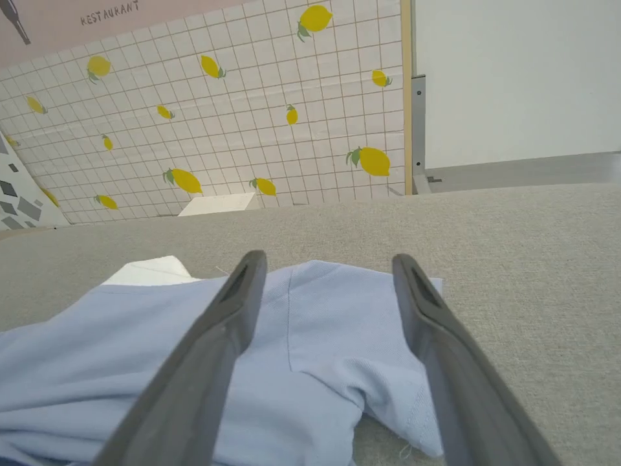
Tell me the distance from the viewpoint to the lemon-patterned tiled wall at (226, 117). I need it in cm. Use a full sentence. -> Relative to the camera, the lemon-patterned tiled wall at (226, 117) sits at a depth of 87.5 centimeters.
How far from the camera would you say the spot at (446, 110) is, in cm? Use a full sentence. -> The z-distance from the camera to the spot at (446, 110) is 94.3 centimeters.
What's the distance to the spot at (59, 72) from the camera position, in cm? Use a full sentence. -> The depth of the spot at (59, 72) is 86.8 centimeters.
